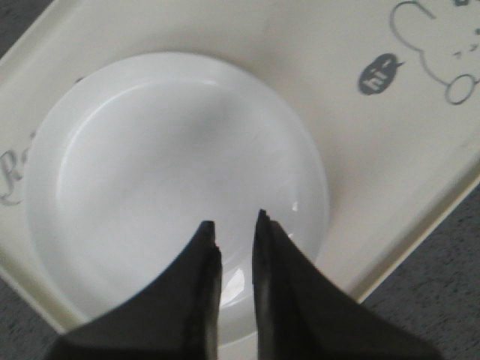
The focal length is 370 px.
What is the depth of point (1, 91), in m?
0.241
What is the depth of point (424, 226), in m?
0.229
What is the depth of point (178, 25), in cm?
23.9
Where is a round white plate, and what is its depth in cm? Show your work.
Position in the image: (167, 142)
Opposite edges: (29, 161), (323, 231)
Size in pixels = sqrt((323 - 29)^2 + (231 - 161)^2) = 302 px
Physical size ≈ 18.3 cm
Distance from the camera = focal length * physical size / size in pixels = 370 * 18.3 / 302 = 22.4 cm
